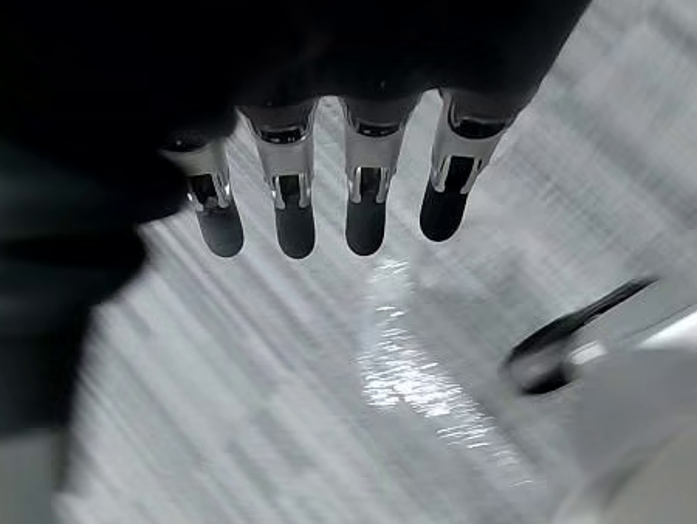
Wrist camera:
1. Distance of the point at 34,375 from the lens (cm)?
Depth: 14.6 centimeters.
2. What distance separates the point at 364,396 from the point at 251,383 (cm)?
I get 17.2 centimeters.
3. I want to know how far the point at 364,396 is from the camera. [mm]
Roughly 619 millimeters from the viewpoint.
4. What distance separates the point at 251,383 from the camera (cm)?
I'd estimate 66.8 centimeters.
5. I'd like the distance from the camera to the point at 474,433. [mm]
Its depth is about 573 millimeters.
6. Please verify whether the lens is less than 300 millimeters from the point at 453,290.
no
